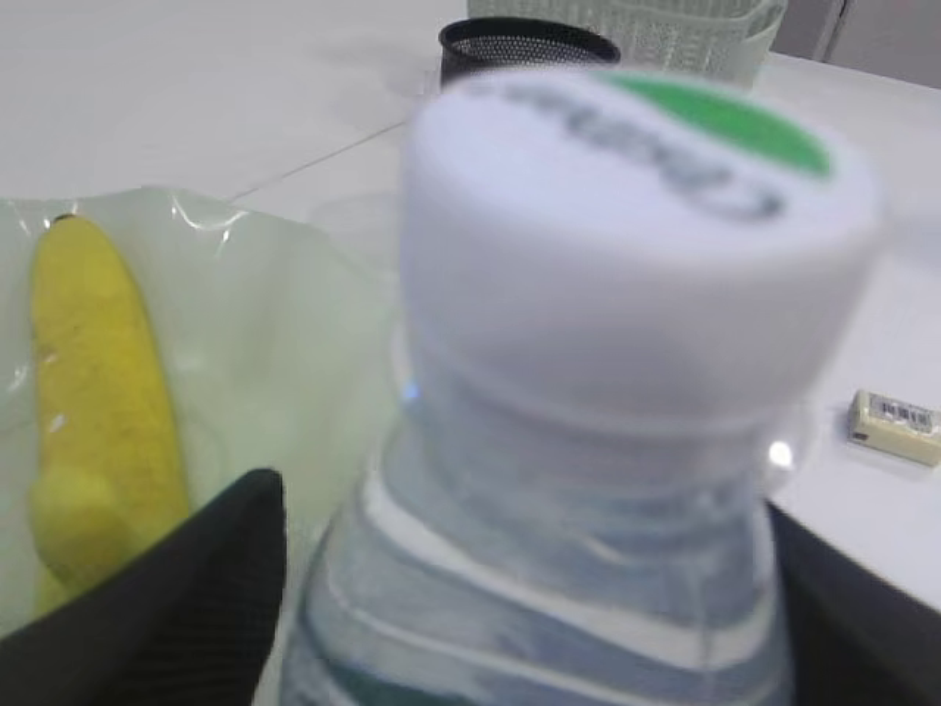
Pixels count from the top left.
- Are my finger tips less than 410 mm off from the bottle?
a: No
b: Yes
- b
